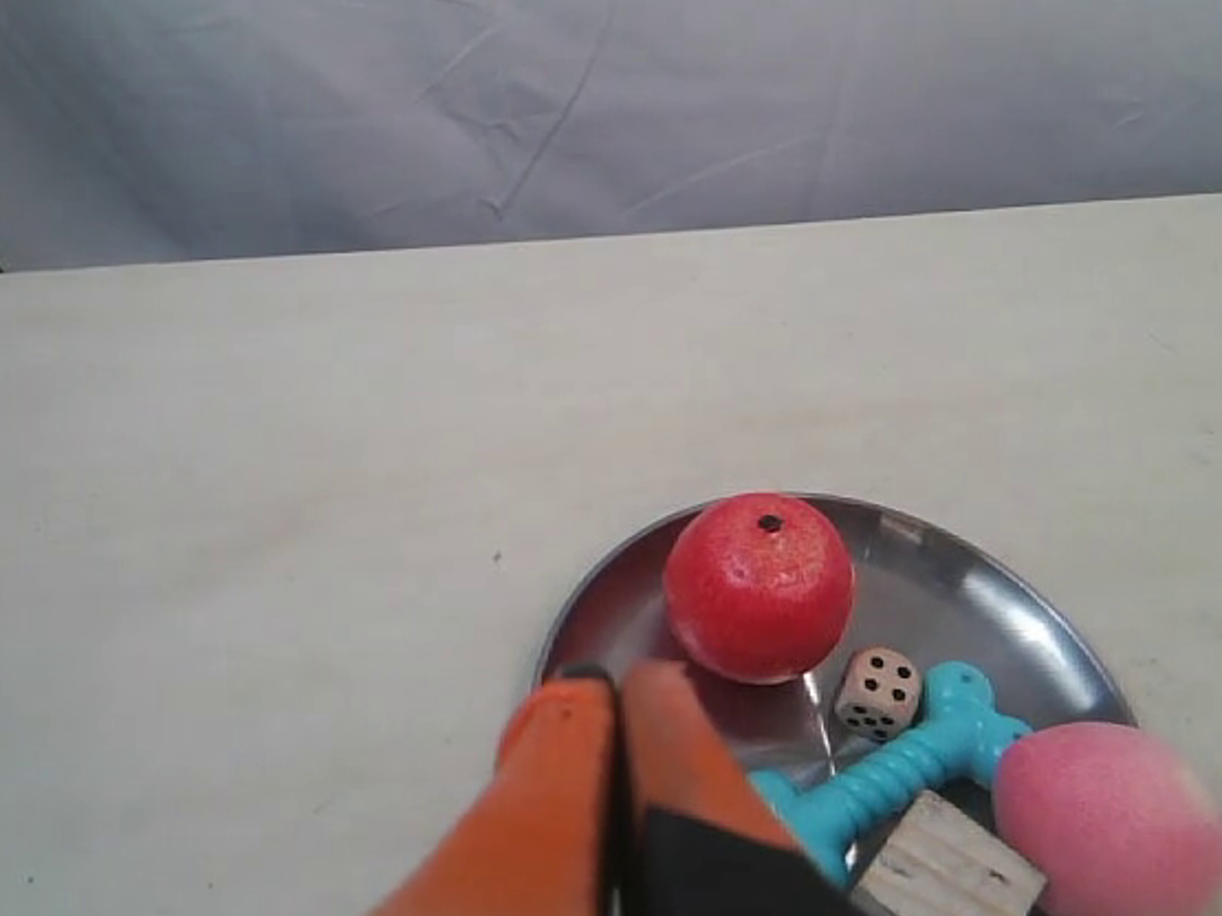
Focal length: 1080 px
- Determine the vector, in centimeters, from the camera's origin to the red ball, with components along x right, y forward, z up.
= [6.2, 44.3, -5.5]
